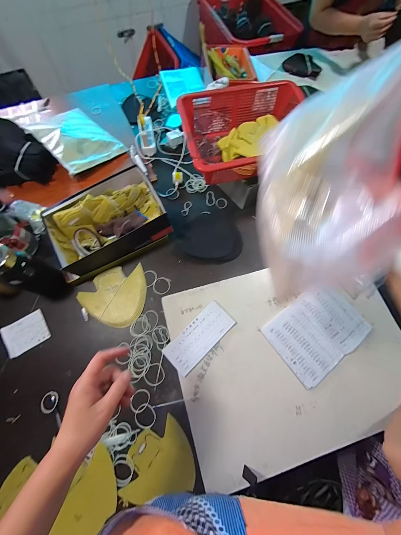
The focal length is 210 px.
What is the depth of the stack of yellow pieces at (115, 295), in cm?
64.9
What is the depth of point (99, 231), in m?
0.596
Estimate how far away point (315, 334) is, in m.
0.610
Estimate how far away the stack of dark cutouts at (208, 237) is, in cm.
72.1
